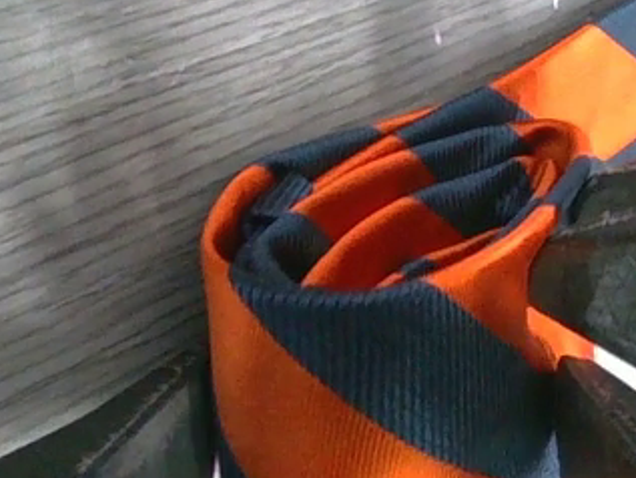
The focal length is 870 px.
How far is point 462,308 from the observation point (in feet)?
0.392

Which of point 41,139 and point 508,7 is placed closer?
point 41,139

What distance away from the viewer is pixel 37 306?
129 millimetres

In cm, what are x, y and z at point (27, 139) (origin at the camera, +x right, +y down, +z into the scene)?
(-3.8, -1.3, 11.9)

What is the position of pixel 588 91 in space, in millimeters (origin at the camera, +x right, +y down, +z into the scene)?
(59, -32, 183)

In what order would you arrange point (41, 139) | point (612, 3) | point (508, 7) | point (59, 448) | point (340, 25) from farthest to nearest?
point (612, 3) > point (508, 7) > point (340, 25) > point (41, 139) > point (59, 448)

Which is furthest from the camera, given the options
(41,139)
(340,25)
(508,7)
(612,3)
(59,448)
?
(612,3)

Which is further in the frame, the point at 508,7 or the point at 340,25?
the point at 508,7

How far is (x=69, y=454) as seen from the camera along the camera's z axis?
3.83 inches

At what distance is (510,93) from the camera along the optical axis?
17.0cm

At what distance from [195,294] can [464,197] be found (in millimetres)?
50

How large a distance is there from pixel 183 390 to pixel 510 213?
65 millimetres

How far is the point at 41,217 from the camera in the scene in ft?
0.407

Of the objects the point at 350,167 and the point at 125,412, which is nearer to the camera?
the point at 125,412

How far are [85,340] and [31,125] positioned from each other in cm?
3.5

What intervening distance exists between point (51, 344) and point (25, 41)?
45 millimetres

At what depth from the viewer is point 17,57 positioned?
0.374 feet

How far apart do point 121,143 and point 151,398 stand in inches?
1.44

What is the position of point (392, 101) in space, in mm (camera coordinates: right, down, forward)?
(14, -25, 158)

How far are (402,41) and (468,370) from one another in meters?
0.063

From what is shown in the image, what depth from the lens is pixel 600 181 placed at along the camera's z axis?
0.148 m

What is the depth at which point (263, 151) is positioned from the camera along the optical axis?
144 mm

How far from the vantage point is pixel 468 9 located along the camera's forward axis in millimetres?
162
